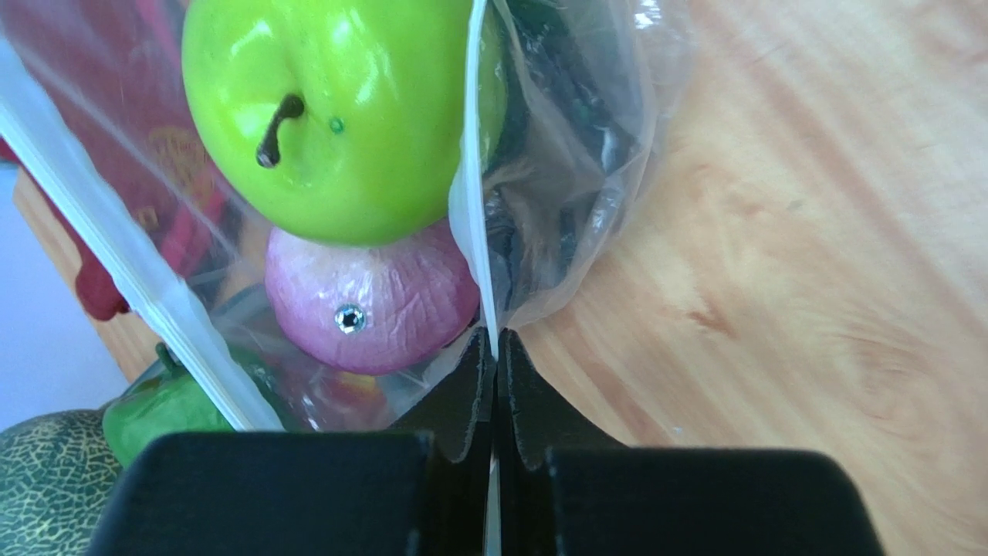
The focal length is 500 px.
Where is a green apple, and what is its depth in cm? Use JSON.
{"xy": [324, 78], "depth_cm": 11.7}
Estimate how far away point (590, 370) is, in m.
0.268
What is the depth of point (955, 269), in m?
0.188
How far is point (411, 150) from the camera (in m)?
0.125
